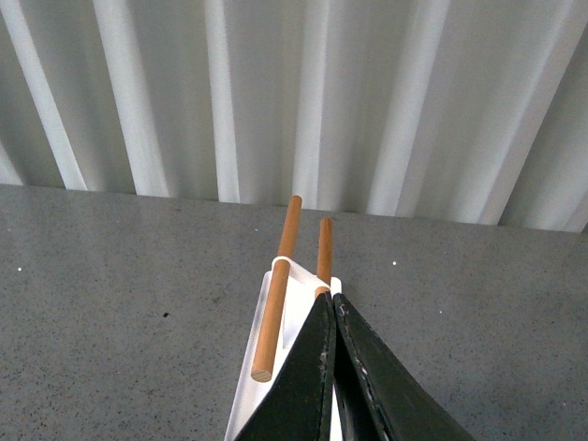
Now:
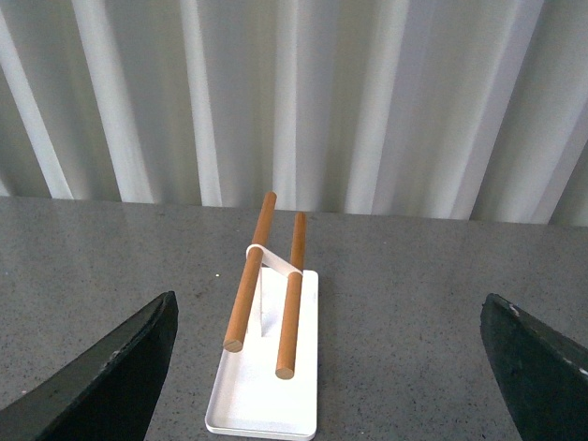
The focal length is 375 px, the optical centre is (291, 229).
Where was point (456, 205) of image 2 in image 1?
[485, 209]
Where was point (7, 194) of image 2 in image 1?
[21, 183]
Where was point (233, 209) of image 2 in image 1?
[251, 206]
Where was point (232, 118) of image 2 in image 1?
[254, 112]
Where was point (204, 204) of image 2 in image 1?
[221, 200]
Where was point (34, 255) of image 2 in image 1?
[47, 250]
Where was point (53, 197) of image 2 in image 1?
[67, 187]
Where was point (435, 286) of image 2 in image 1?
[464, 299]
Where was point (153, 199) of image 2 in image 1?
[168, 193]
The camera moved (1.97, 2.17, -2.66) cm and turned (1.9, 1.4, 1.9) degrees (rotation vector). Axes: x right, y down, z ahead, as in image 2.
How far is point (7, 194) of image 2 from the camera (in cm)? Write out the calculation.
Match in image 1: (21, 183)
Lens distortion: small
With the camera's turn undone = (21, 183) rotated by (-1.9, -1.4, -1.9) degrees = (7, 204)
Parallax in y = 204 − 194 = 10 px
Pixels from centre = 204 − 229 = -25 px
Depth = (focal length × move down − pixels from centre × move ahead) / parallax = (375 × 2.17 − (-25) × (-2.66)) / 10 = (813.75 − 66.5) / 10 = 747.25 / 10 = 74.7 cm
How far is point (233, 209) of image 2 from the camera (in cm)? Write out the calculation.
Match in image 1: (251, 206)
Lens distortion: small
With the camera's turn undone = (251, 206) rotated by (-1.9, -1.4, -1.9) degrees = (241, 220)
Parallax in y = 220 − 209 = 11 px
Pixels from centre = 220 − 229 = -9 px
Depth = (focal length × move down − pixels from centre × move ahead) / parallax = (375 × 2.17 − (-9) × (-2.66)) / 11 = (813.75 − 23.94) / 11 = 789.81 / 11 = 71.8 cm
